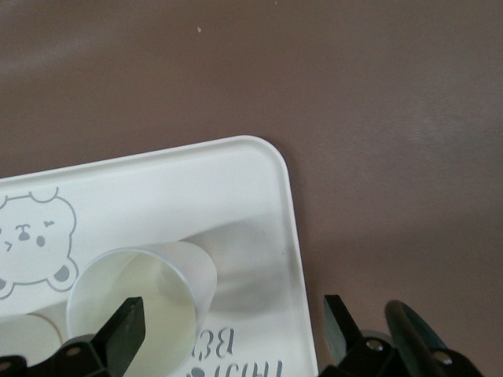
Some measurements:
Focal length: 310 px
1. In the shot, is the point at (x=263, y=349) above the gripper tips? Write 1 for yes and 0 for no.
0
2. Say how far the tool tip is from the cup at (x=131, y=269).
about 9.9 centimeters
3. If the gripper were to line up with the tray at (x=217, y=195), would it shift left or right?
left
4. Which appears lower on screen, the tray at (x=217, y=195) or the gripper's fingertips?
the gripper's fingertips
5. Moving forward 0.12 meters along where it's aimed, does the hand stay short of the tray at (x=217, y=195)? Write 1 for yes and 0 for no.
0
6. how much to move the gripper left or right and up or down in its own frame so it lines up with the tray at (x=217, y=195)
1.7 centimeters left, 4.5 centimeters up
